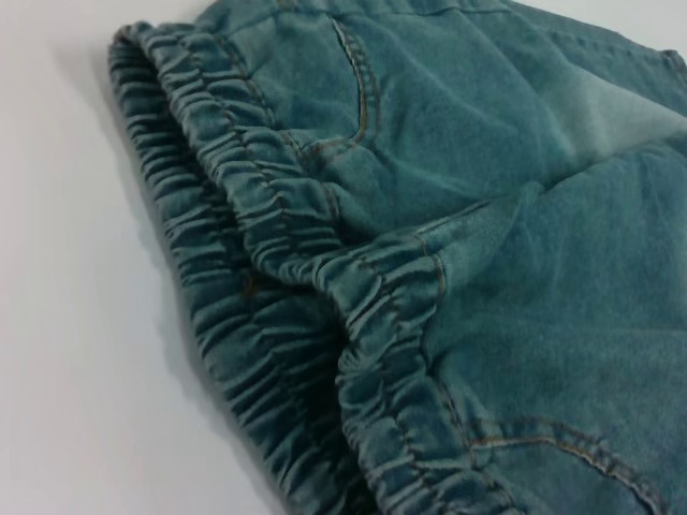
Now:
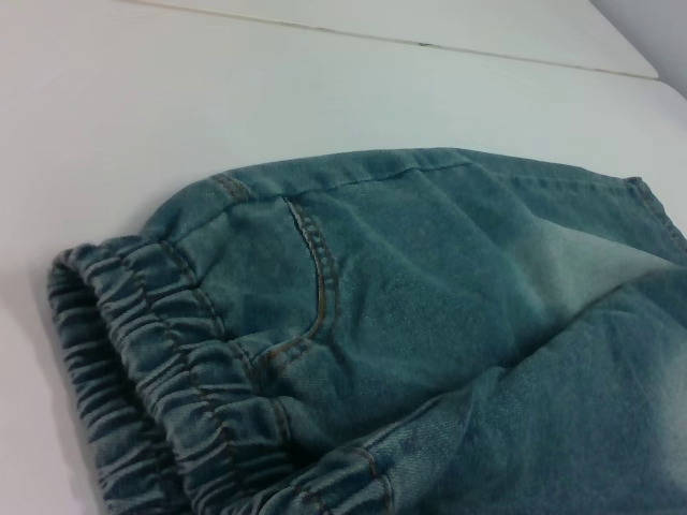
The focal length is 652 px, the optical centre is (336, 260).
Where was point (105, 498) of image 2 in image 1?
[172, 247]
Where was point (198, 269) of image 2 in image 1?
[248, 64]
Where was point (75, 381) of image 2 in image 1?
[139, 147]
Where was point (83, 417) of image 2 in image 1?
[147, 179]
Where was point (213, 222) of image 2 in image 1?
[261, 24]
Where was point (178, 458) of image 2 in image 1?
[239, 216]
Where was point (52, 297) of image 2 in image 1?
[113, 71]
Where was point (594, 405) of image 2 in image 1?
[620, 233]
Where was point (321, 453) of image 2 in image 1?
[366, 235]
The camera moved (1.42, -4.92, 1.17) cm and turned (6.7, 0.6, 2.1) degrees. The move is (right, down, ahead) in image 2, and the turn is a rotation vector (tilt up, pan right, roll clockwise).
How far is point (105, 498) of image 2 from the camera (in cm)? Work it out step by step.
Match in image 1: (172, 247)
Lens distortion: small
Corrected for the turn = (172, 247) rotated by (-6.7, -0.6, -2.1) degrees = (165, 330)
Parallax in y = 330 - 498 = -168 px
Pixels from centre = 330 - 260 = 70 px
Depth = (focal length × move down - pixels from centre × move ahead) / parallax = (652 × (-4.92) - 70 × 1.17) / (-168) = (-3207.84 - 81.9) / (-168) = -3289.74 / (-168) = 19.6 cm
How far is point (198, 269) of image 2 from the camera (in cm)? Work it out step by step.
Match in image 1: (248, 64)
Lens distortion: small
Corrected for the turn = (248, 64) rotated by (-6.7, -0.6, -2.1) degrees = (238, 148)
Parallax in y = 148 - 269 = -121 px
Pixels from centre = 148 - 260 = -112 px
Depth = (focal length × move down - pixels from centre × move ahead) / parallax = (652 × (-4.92) - (-112) × 1.17) / (-121) = (-3207.84 - (-131.04)) / (-121) = -3076.8 / (-121) = 25.4 cm
